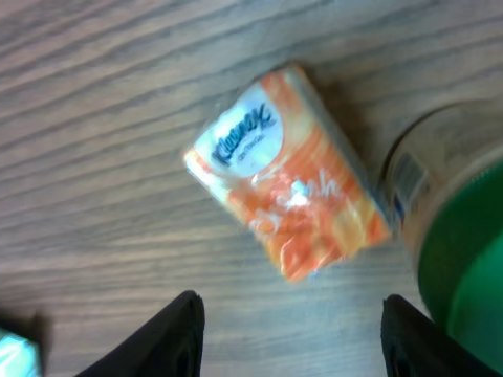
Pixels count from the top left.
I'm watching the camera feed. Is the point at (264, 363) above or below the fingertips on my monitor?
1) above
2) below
2
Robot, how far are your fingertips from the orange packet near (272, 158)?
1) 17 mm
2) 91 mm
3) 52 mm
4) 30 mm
3
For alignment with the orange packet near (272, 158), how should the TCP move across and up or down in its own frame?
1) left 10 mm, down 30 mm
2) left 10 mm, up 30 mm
2
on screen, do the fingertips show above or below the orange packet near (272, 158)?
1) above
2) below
2
